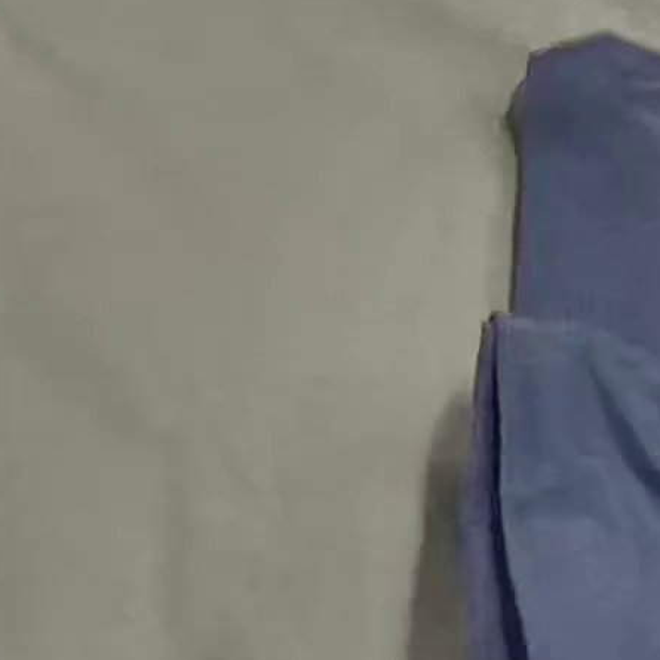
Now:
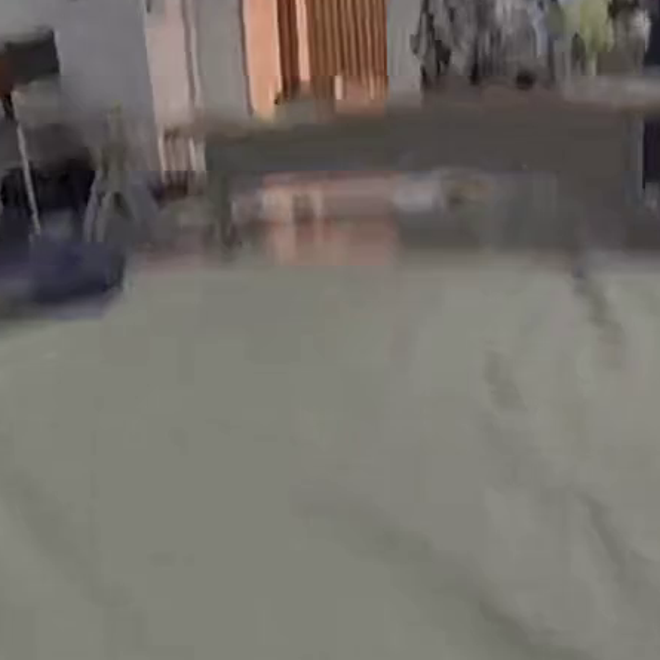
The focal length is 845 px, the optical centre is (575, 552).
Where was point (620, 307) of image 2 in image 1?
out of view
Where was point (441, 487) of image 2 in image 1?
out of view
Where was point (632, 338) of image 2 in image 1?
out of view
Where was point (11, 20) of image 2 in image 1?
out of view
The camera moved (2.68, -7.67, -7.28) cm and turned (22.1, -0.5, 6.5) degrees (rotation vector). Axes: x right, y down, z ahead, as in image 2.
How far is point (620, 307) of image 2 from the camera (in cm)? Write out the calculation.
Same point in image 1: out of view, so can't triangulate
Depth ≈ 79.6 cm
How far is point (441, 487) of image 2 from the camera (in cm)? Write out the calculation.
Same point in image 1: out of view, so can't triangulate
Depth ≈ 49.7 cm
